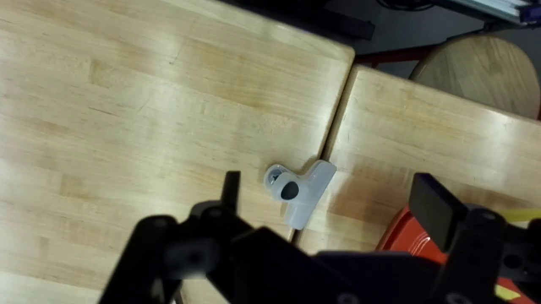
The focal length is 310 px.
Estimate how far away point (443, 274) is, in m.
0.078
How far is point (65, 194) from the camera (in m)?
0.356
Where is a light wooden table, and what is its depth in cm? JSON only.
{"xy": [127, 126], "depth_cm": 34.9}
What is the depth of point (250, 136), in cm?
36.2
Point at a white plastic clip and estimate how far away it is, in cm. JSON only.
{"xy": [310, 194], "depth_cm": 34.5}
